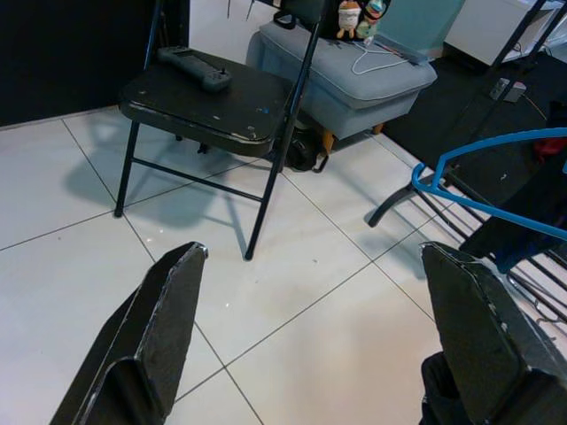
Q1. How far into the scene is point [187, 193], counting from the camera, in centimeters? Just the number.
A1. 114.9

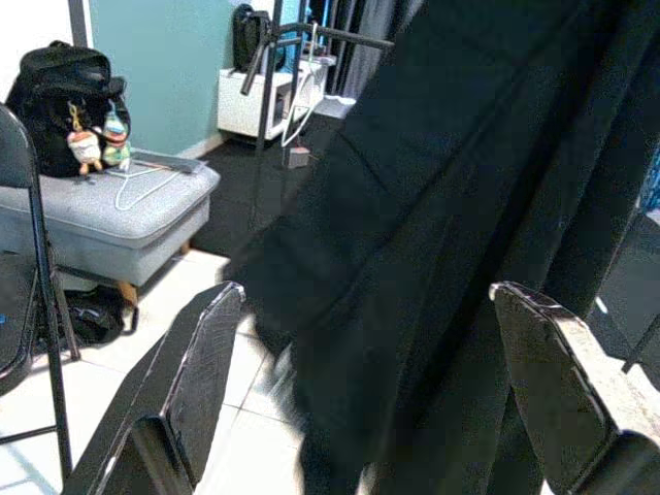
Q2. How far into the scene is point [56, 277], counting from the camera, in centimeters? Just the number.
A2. 88.7

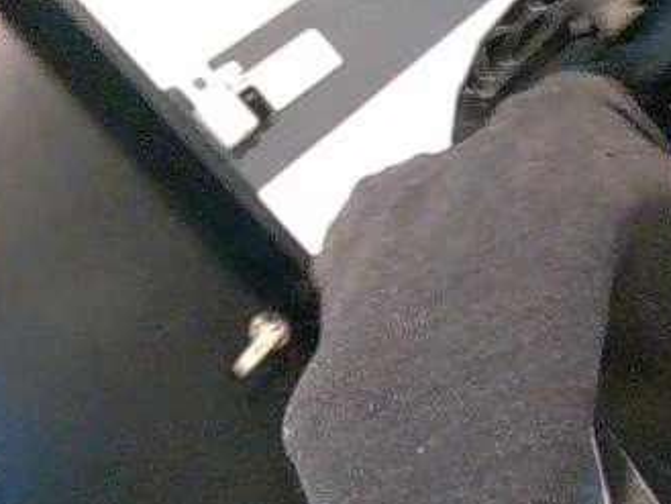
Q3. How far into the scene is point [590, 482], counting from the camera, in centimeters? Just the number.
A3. 7.1

